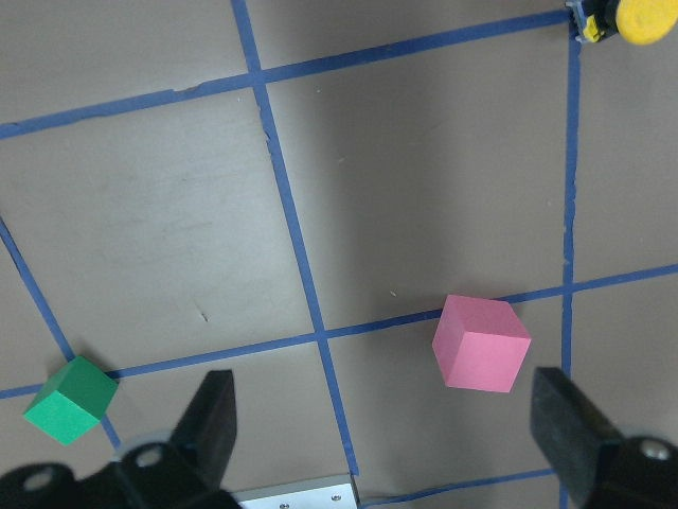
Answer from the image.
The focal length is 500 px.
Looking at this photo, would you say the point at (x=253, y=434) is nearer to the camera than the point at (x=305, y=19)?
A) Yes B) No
B
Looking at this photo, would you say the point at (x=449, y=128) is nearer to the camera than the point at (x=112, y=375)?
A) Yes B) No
A
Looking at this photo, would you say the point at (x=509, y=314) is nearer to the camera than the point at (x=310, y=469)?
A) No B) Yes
B
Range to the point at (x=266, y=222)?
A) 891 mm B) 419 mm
B
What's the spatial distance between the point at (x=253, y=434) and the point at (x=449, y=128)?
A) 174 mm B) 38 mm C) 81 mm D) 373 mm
D
